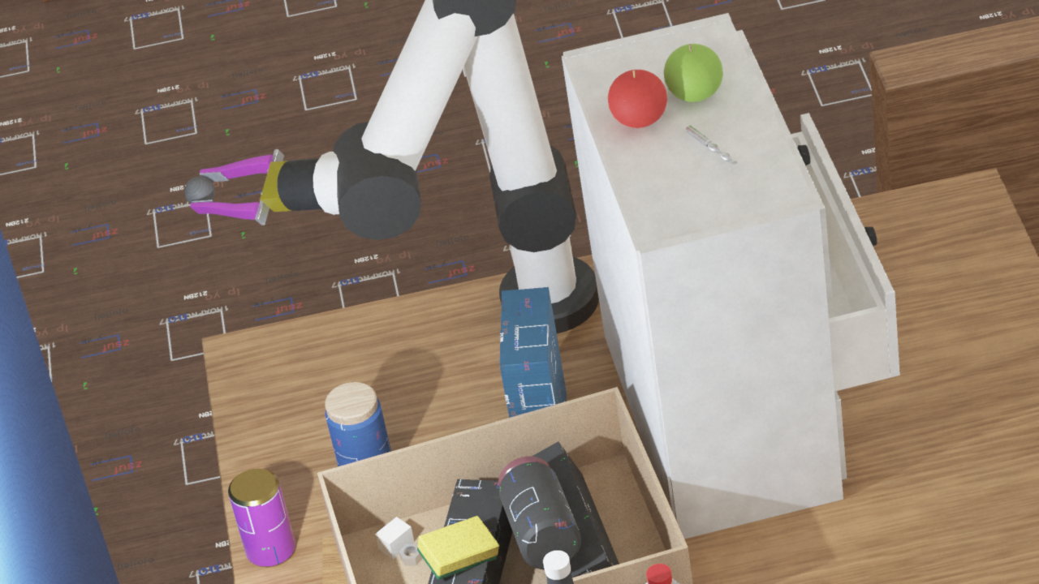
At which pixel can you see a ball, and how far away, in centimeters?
(199,190), 379.3 centimeters

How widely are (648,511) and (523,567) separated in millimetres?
179

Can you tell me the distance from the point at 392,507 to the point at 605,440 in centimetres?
29.1

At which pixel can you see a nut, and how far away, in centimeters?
[408, 551], 369.1 centimeters

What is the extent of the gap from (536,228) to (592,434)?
302 millimetres

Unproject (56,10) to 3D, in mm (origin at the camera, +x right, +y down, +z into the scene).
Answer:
(-1016, -619, 6321)

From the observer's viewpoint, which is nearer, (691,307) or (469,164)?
(691,307)

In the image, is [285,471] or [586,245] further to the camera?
[586,245]

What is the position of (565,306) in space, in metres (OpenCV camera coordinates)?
(0.063, 0.020, 3.958)

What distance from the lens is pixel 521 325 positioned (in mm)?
3701

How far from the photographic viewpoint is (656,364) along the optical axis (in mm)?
3450

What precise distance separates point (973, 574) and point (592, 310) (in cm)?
70.9

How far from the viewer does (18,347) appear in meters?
3.813

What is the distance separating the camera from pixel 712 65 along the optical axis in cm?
348.6

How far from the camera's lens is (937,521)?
3623 mm

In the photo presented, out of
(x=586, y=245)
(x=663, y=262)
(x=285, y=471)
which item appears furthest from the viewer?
(x=586, y=245)

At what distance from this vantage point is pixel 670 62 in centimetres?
349.7

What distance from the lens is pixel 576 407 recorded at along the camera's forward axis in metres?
3.700

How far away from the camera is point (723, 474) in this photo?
359.6cm
